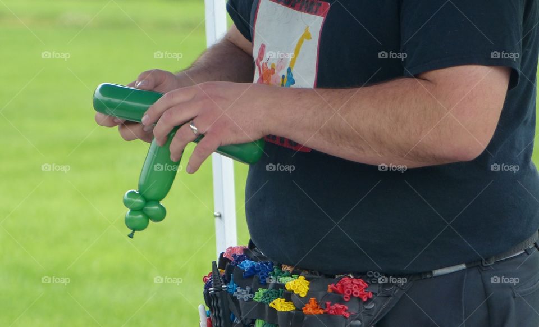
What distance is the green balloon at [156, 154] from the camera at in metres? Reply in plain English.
Its depth is about 1.37 m.
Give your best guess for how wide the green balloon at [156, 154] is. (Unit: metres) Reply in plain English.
0.15 m
